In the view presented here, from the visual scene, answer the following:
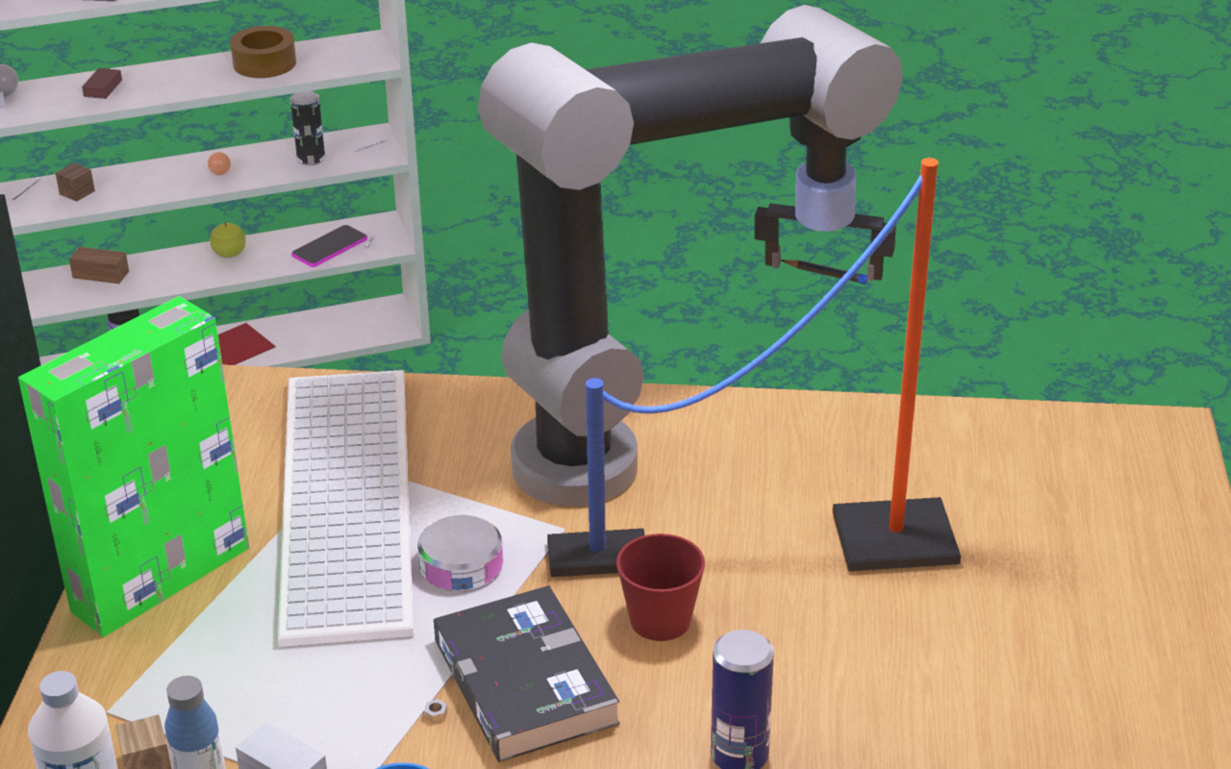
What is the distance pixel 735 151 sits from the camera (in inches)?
183.96

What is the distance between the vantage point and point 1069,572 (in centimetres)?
204.7

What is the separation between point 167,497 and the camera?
1.970 metres

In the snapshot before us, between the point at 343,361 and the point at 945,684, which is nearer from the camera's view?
the point at 945,684

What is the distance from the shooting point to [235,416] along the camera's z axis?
2274 mm

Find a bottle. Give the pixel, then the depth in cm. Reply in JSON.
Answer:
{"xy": [191, 727], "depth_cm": 173.6}

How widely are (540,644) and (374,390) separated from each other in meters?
0.472

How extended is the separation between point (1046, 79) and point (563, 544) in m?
3.217

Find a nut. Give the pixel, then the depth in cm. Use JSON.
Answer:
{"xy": [436, 706], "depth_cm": 189.4}

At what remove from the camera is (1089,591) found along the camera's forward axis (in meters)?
2.023

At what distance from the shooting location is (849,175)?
7.140 feet

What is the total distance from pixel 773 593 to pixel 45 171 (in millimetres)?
3059

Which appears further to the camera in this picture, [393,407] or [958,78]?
[958,78]

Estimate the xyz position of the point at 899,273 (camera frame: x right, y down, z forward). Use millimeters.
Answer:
(592, -232, 4246)

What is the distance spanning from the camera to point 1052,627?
6.501 feet

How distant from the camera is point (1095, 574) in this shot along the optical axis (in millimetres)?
2044

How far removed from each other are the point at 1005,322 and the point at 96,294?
1778 millimetres

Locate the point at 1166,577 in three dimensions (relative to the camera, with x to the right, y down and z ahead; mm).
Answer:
(551, 193, 2039)

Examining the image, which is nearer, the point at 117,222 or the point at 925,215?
the point at 925,215
